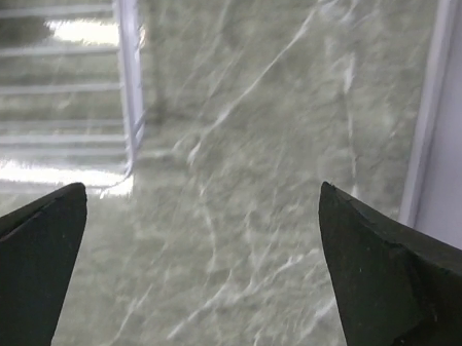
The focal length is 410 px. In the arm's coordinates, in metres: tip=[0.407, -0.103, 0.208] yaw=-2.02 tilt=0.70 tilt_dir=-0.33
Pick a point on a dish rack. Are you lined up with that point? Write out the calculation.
Dish rack: pixel (36, 114)
Going straight down, the gripper lands at: (234, 122)
Gap right in the picture ≈ -0.176 m
Gap up in the picture ≈ 0.006 m
Picture right, in the arm's axes = (cos(yaw), sin(yaw)) = (cos(-2.02), sin(-2.02)) = (-0.434, -0.901)
Picture up, in the arm's axes = (-sin(yaw), cos(yaw)) = (0.901, -0.434)
Move = gap right × picture right + gap up × picture up = -0.176 × (-0.434, -0.901) + 0.006 × (0.901, -0.434) = (0.082, 0.156) m
Goal = tip + move = (0.407, -0.103) + (0.082, 0.156) = (0.489, 0.053) m
Distance to move = √(0.082² + 0.156²) = 0.176 m
Lined up (within 0.02 m)? 0.176 ≥ 0.02, so no
